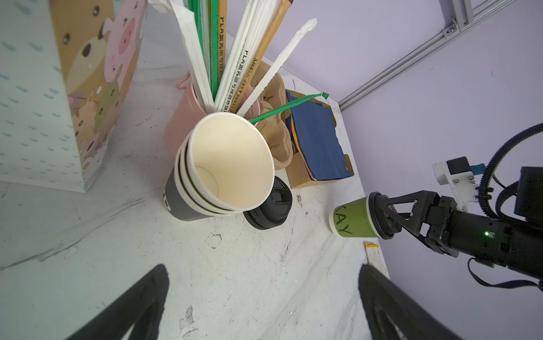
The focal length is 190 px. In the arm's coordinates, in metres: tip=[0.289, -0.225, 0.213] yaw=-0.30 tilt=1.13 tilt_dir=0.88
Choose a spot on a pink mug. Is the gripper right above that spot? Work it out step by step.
Pink mug: at (189, 112)
Where the gripper would land: (164, 281)
Error right in the image ≈ -0.037 m, after correcting for the viewing angle (in raw pixels, the point is right of the landing spot)
Error up in the image ≈ 0.156 m
Image right, in the arm's axes = (cos(yaw), sin(yaw)) = (cos(-0.30), sin(-0.30)) = (0.955, -0.296)
Image up, in the arm's axes = (-sin(yaw), cos(yaw)) = (0.296, 0.955)
Move = error right * image right + error up * image up = -0.037 * (0.955, -0.296) + 0.156 * (0.296, 0.955) = (0.011, 0.160) m
New position = tip + move = (0.289, -0.225) + (0.011, 0.160) = (0.300, -0.065) m
Distance to move = sqrt(0.011^2 + 0.160^2) = 0.160 m
Lined up (within 0.02 m)? 0.160 >= 0.02, so no
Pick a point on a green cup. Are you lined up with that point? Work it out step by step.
Green cup: at (351, 223)
Where the gripper would land: (164, 281)
Error right in the image ≈ 0.327 m
Error up in the image ≈ 0.102 m
Image right, in the arm's axes = (cos(yaw), sin(yaw)) = (cos(-0.30), sin(-0.30)) = (0.955, -0.296)
Image up, in the arm's axes = (-sin(yaw), cos(yaw)) = (0.296, 0.955)
Move = error right * image right + error up * image up = 0.327 * (0.955, -0.296) + 0.102 * (0.296, 0.955) = (0.342, 0.001) m
New position = tip + move = (0.289, -0.225) + (0.342, 0.001) = (0.631, -0.224) m
Distance to move = sqrt(0.342^2 + 0.001^2) = 0.342 m
Lined up (within 0.02 m)? 0.342 >= 0.02, so no
